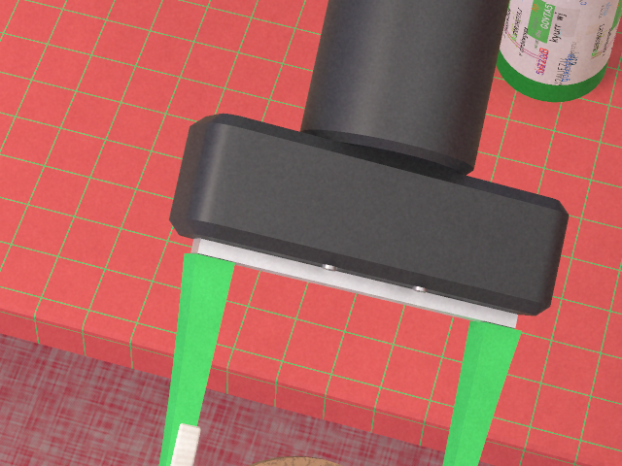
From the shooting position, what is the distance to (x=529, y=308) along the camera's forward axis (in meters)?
0.70

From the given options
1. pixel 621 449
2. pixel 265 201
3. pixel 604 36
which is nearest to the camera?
pixel 265 201

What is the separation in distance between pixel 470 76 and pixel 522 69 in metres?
0.34

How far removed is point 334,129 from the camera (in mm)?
676

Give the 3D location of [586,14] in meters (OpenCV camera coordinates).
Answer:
(0.133, -0.106, 0.970)

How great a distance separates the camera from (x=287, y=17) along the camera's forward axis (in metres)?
1.05

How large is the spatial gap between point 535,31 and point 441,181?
0.32m

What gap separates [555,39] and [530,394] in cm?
17.8

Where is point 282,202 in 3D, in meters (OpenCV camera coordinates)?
(-0.010, -0.010, 0.667)

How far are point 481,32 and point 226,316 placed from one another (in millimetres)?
311

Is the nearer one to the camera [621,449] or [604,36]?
[621,449]

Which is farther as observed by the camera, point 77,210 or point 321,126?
point 77,210

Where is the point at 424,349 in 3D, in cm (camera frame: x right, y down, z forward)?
(5.4, 5.5, 95.2)

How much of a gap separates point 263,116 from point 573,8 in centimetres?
16.7

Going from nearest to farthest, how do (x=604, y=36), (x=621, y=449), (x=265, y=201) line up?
1. (x=265, y=201)
2. (x=621, y=449)
3. (x=604, y=36)

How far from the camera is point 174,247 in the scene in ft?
3.21

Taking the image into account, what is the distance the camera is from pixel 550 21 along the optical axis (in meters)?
0.98

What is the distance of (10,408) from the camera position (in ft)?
6.02

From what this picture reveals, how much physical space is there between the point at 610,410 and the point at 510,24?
20.2cm

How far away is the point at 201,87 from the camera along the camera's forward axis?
3.372 ft

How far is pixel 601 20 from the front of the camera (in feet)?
3.21

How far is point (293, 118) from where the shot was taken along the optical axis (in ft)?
3.35
